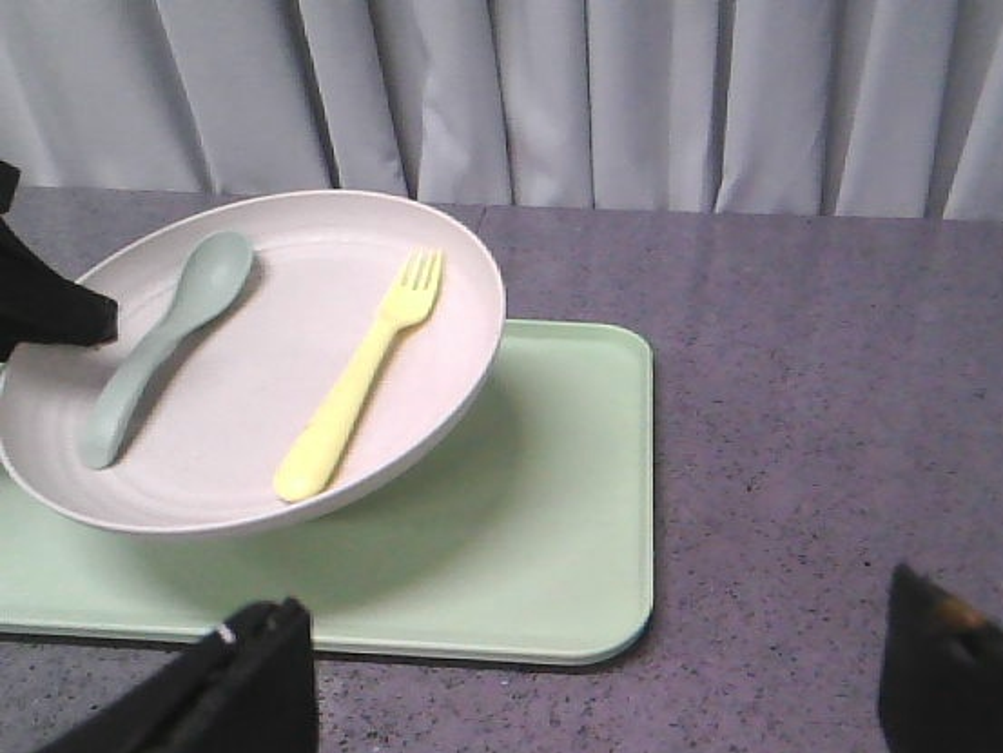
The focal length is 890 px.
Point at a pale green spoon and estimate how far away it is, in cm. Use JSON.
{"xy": [214, 271], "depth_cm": 46.3}
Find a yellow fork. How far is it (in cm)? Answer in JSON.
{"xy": [309, 467], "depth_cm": 39.3}
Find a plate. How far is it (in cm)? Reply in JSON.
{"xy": [240, 391], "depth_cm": 43.5}
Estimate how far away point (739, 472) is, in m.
0.468
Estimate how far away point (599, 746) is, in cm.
33.6
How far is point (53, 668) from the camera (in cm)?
36.1
